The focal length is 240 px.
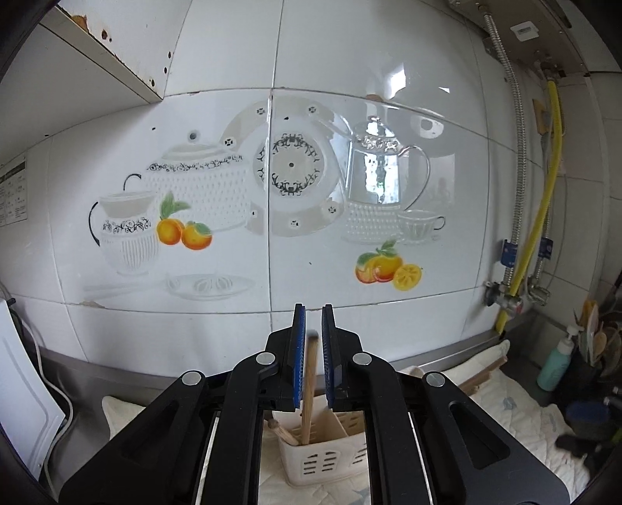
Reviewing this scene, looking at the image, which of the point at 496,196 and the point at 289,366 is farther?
the point at 496,196

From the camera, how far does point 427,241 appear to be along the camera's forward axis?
0.29 m

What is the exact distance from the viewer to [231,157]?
0.22 m

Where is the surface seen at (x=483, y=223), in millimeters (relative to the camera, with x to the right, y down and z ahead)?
(270, -45, 311)

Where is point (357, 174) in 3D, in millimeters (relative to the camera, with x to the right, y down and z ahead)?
(48, -85, 253)

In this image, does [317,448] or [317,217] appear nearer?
[317,448]

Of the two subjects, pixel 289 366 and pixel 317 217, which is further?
pixel 317 217

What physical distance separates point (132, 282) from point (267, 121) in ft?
0.79

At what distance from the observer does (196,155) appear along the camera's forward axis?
0.21 metres

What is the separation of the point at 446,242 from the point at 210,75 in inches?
14.36

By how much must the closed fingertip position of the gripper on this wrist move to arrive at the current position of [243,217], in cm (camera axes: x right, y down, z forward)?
(-7.3, -7.0, 10.8)

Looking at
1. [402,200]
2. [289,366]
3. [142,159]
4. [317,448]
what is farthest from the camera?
[402,200]

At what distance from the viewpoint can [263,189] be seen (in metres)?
0.24

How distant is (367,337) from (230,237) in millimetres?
221

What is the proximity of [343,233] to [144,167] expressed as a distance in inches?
9.32

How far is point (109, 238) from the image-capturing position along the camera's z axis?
8.11 inches

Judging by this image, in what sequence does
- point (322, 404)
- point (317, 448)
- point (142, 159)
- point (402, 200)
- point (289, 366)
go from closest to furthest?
1. point (289, 366)
2. point (317, 448)
3. point (142, 159)
4. point (322, 404)
5. point (402, 200)

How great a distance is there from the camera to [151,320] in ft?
0.79

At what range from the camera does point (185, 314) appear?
9.82 inches

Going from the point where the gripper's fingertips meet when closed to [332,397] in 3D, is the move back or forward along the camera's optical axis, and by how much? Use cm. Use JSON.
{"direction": "back", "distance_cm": 6.3}

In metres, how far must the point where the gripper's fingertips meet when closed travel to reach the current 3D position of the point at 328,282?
0.15

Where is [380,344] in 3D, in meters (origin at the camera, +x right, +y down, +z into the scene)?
(0.097, 0.135, 0.320)

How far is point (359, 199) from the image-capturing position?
0.854 feet

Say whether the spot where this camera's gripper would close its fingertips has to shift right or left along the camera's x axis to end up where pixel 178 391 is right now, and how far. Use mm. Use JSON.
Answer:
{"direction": "left", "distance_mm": 42}

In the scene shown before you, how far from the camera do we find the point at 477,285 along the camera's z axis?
34.0cm

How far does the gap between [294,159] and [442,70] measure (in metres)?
0.27

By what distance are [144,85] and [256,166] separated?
0.15 metres
